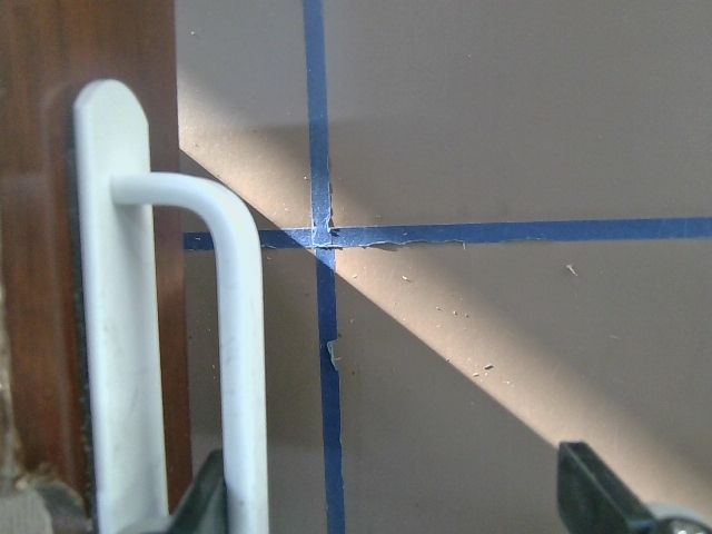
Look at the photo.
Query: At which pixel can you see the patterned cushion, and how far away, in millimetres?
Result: I don't see a patterned cushion.
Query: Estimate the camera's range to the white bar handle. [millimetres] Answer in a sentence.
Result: From the viewpoint of this photo, the white bar handle is 117 millimeters away.
